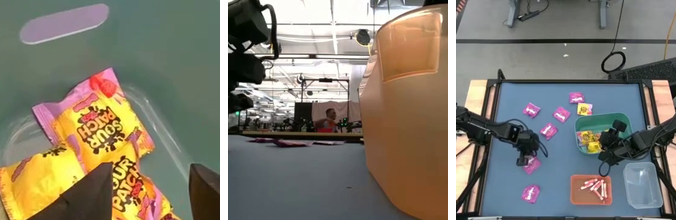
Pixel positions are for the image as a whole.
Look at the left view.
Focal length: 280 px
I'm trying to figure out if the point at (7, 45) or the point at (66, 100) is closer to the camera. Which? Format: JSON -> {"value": "point at (7, 45)"}
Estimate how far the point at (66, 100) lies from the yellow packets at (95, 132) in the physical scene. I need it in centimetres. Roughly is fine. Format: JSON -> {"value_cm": 4}
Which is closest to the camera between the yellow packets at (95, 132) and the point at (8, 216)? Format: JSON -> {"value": "point at (8, 216)"}
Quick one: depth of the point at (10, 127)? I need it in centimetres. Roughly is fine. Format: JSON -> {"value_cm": 23}
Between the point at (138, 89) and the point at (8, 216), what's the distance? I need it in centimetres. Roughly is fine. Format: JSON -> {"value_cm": 15}
